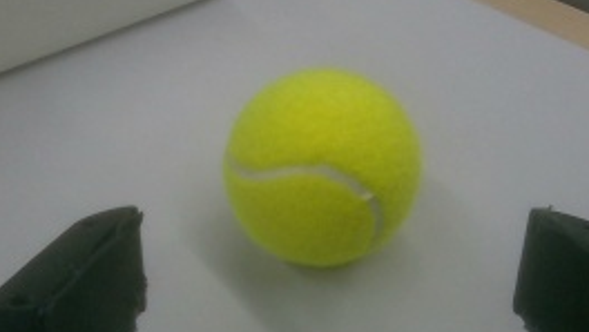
1. what is distance of the point at x=500, y=319 to the camera
(in millimetres) Leave out the unit.
169
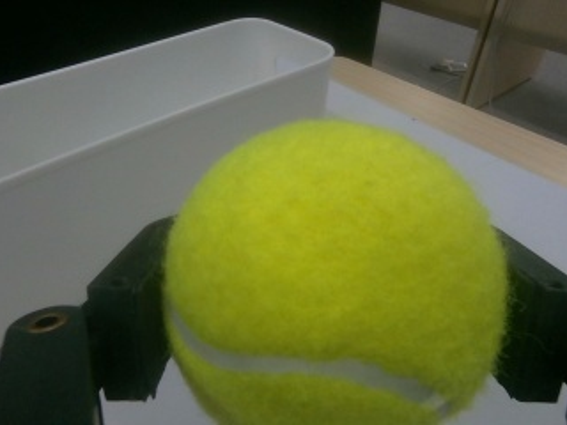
2. what is distance of the point at x=530, y=52 to the camera
(in millimetres) Leave out the unit.
1724
